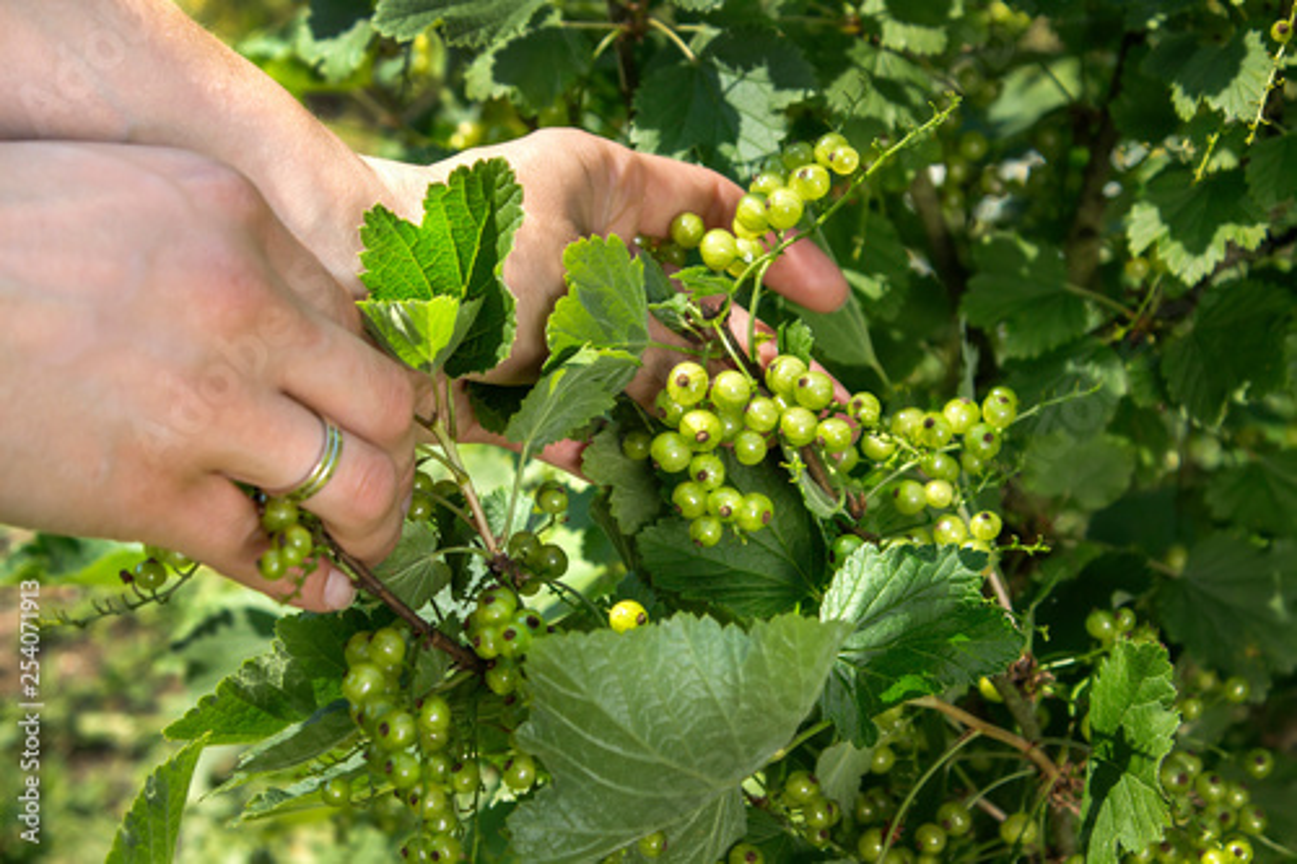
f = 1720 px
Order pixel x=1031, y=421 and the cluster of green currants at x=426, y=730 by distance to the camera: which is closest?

The cluster of green currants at x=426, y=730

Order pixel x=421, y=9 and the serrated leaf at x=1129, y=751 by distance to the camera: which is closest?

The serrated leaf at x=1129, y=751

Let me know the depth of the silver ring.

~42.3 centimeters

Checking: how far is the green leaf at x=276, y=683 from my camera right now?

~48.0 centimeters

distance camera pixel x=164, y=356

~39.6 centimeters

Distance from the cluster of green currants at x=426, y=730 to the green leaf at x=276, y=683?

~7.3 centimeters

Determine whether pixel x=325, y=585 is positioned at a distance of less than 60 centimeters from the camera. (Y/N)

Y

